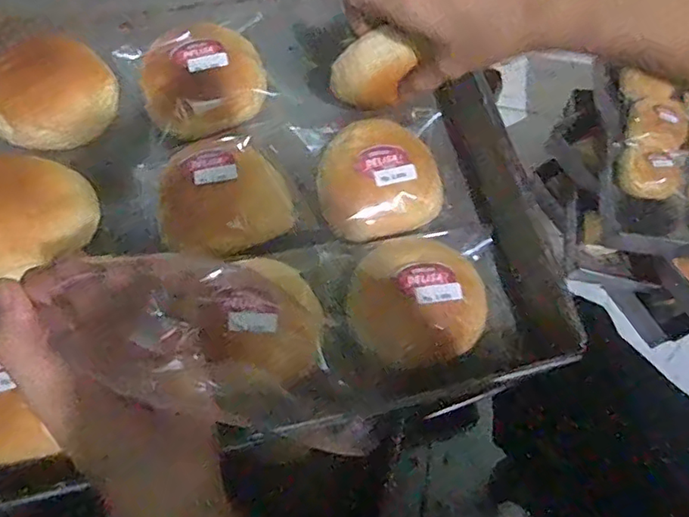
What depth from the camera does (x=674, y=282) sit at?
876 millimetres

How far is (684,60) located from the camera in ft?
0.927

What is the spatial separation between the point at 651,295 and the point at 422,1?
2.571ft

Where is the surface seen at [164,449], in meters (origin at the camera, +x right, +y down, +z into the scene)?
(-0.089, 0.094, 0.283)

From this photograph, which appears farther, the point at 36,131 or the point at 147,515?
the point at 36,131

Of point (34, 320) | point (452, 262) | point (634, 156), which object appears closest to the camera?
point (34, 320)

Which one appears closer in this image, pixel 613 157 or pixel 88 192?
pixel 88 192

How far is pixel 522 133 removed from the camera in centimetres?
119.0

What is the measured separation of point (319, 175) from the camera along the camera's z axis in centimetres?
41.3

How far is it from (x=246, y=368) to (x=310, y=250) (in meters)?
0.094

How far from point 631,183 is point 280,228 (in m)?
0.719

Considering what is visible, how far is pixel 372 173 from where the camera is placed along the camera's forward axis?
0.391 m

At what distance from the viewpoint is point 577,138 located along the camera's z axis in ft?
3.108

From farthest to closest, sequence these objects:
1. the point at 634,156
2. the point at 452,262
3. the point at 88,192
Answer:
the point at 634,156, the point at 88,192, the point at 452,262

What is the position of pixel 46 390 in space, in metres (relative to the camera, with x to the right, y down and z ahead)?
(-0.128, 0.056, 0.245)

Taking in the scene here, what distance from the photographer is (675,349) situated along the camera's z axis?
965 mm

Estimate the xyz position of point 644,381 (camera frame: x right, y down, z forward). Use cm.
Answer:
(29.5, 12.1, 54.1)

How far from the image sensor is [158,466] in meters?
0.278

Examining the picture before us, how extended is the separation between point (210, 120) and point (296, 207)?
10.7 cm

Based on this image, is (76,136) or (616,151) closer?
(76,136)

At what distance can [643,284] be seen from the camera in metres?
0.925

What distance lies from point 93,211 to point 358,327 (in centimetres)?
21.3

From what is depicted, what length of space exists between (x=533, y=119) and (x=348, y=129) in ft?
2.908
